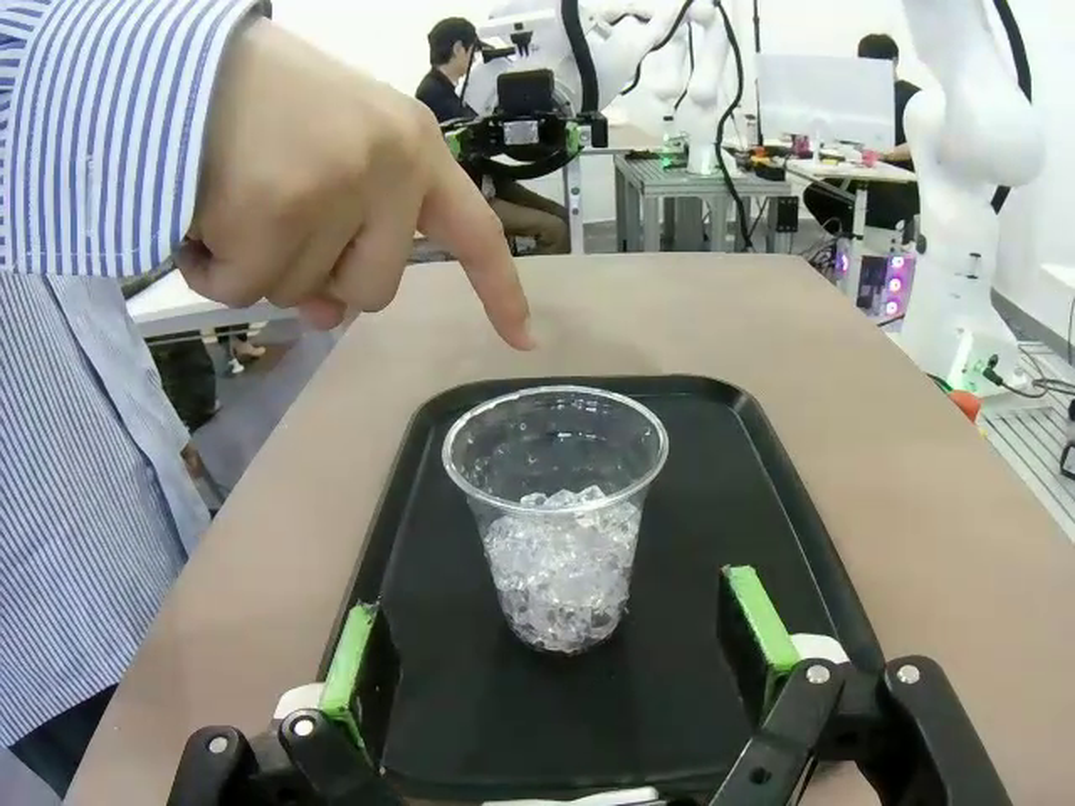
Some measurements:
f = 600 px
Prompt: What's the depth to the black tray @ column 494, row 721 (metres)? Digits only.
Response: 0.256

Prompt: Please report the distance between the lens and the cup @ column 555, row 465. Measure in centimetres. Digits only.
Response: 29.4

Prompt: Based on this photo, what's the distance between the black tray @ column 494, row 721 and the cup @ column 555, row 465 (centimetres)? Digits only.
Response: 12.5

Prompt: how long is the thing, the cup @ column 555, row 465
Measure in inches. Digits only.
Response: 4.6

